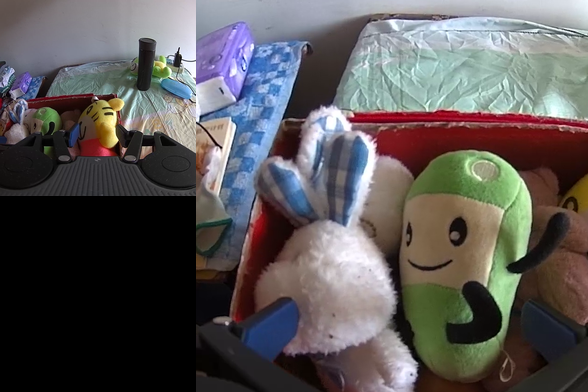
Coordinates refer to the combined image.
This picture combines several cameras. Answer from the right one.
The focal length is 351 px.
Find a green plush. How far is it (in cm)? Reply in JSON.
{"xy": [466, 250], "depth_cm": 17.5}
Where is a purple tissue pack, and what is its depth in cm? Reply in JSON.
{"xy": [217, 63], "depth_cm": 40.6}
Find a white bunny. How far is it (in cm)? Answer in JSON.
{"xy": [328, 275], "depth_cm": 15.5}
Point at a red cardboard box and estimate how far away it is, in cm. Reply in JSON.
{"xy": [498, 128], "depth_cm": 22.5}
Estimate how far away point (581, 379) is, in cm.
6.9
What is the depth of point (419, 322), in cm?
18.5
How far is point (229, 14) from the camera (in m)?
0.540
